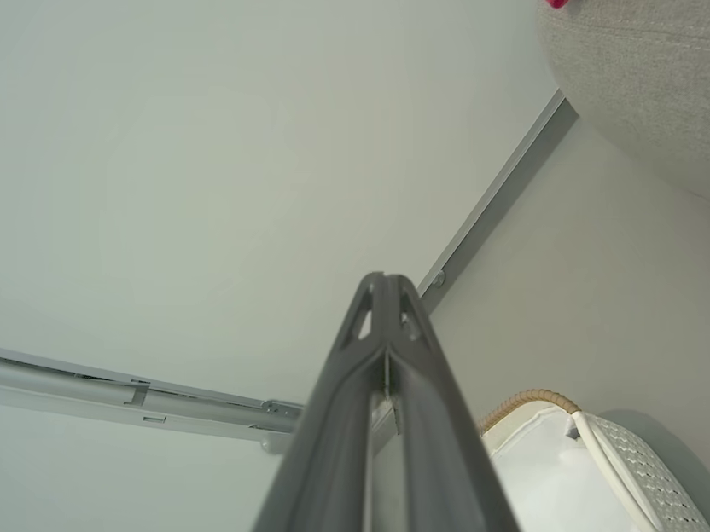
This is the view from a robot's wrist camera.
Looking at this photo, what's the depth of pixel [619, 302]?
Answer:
About 20.3 inches.
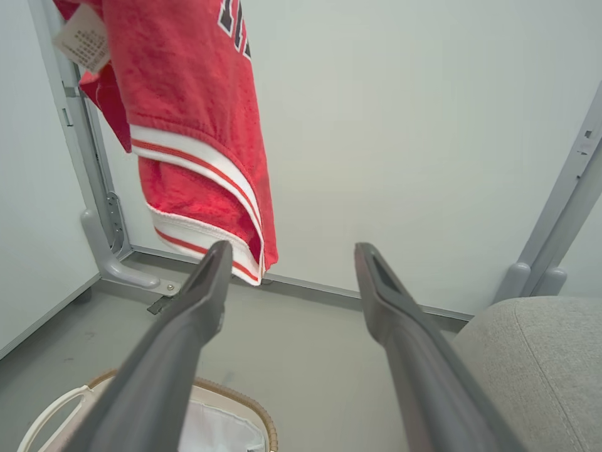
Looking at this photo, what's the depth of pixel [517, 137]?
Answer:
About 21.2 inches.
